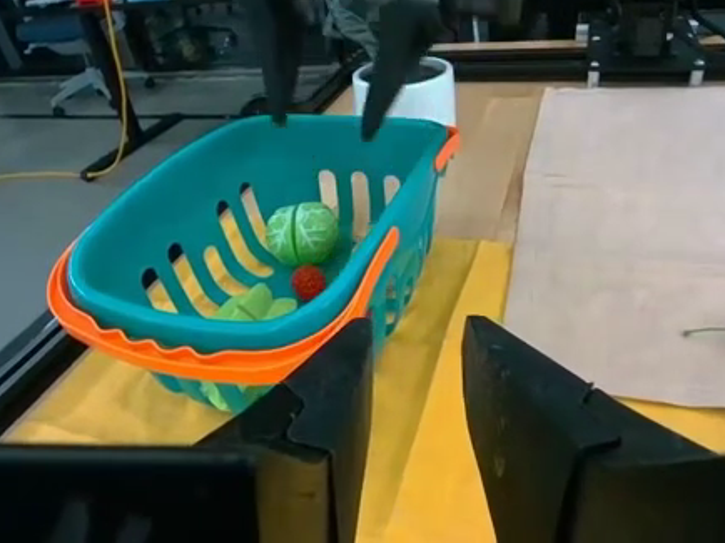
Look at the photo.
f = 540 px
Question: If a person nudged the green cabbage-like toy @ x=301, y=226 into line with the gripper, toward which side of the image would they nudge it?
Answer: Right.

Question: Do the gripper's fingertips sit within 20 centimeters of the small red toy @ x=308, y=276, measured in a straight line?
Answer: No.

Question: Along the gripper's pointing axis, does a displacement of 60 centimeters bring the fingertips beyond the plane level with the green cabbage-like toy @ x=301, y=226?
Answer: Yes.

